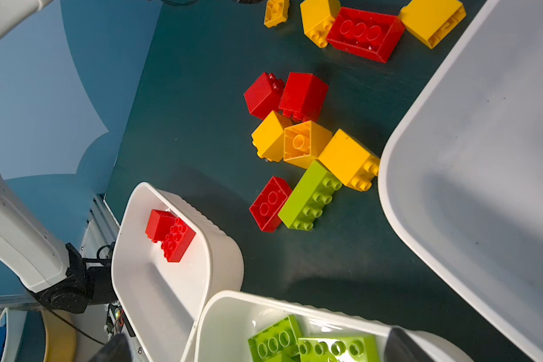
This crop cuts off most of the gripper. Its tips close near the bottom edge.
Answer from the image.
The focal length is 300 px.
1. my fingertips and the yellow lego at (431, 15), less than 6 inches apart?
no
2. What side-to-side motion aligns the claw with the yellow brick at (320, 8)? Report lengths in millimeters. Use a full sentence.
The left-right offset of the yellow brick at (320, 8) with respect to the end effector is 75 millimeters to the right.
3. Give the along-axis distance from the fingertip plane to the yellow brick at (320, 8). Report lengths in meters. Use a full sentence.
The approach-axis offset between the TCP and the yellow brick at (320, 8) is 0.281 meters.
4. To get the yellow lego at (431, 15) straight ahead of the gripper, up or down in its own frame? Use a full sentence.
For pointing at the yellow lego at (431, 15), the required vertical shift in the gripper's frame is up.
